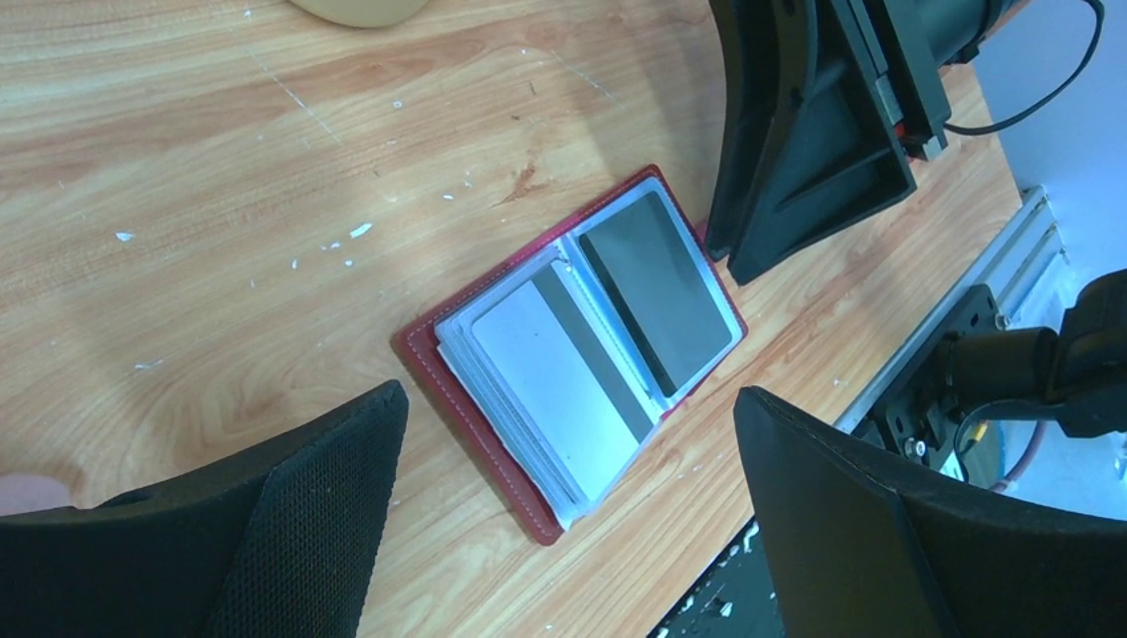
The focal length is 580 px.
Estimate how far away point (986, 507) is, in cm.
7.4
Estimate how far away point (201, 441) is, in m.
0.177
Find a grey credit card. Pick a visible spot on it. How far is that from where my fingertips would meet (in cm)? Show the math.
Where the fingertips would meet: at (571, 396), depth ≈ 14.9 cm
Grey credit card: at (635, 249), depth ≈ 26.7 cm
Ahead = object depth - fingertip depth = 26.7 - 14.9 = 11.8 cm
Right of the fingertips ≈ 2.9 cm
Down from the fingertips ≈ -5.4 cm
Total distance = √(ahead² + right² + down²) = √(11.8² + 2.9² + (-5.4)²) = 13.3 cm
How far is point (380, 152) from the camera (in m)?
0.219
